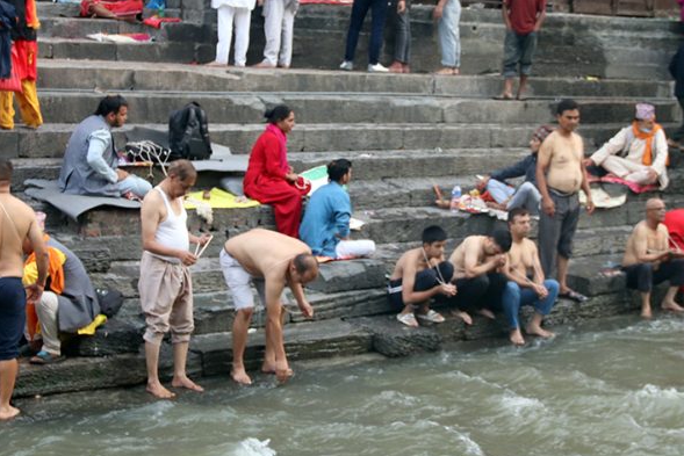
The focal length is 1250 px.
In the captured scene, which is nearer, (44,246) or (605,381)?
(44,246)

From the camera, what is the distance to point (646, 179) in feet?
42.1

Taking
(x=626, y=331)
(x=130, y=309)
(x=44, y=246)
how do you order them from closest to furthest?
(x=44, y=246) < (x=130, y=309) < (x=626, y=331)

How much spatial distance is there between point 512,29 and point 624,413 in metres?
6.18

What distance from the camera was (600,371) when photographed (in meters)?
9.41

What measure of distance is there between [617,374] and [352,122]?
14.2 ft

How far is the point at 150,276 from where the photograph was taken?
26.3 feet

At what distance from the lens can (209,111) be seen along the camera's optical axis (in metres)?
11.6

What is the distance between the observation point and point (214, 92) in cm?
1210

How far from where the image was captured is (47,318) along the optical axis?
787 cm

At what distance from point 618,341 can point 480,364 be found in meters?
1.55

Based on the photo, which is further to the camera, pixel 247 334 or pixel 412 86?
pixel 412 86

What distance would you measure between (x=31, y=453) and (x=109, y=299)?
5.16 ft

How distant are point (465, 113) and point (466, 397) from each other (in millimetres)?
5316

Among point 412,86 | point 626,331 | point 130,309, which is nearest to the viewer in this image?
point 130,309

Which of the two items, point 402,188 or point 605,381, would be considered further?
point 402,188

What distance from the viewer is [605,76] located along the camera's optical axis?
54.7 ft

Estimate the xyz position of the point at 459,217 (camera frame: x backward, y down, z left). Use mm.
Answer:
(-11259, -95, -1060)

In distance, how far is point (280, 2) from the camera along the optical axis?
43.4 feet

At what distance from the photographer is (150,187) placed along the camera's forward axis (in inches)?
385

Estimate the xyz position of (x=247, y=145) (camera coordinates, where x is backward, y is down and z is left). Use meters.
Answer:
(-11.39, -0.75, 0.86)

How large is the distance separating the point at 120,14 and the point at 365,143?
355 centimetres

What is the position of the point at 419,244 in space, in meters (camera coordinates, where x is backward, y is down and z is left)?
(-11.05, 0.14, -0.69)
